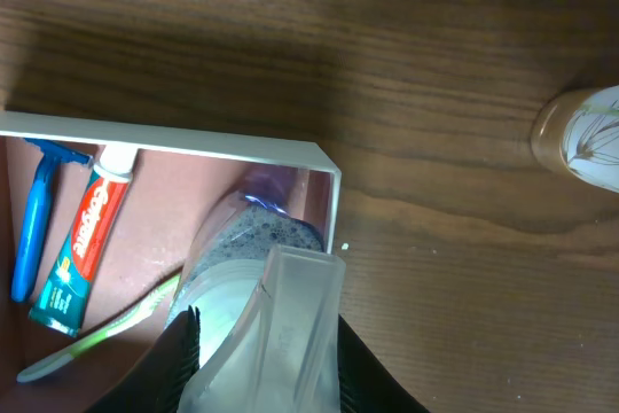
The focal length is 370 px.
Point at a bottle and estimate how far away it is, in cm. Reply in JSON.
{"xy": [580, 132], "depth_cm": 17.4}
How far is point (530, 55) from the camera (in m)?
0.199
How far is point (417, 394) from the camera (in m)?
0.259
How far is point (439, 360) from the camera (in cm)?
25.1
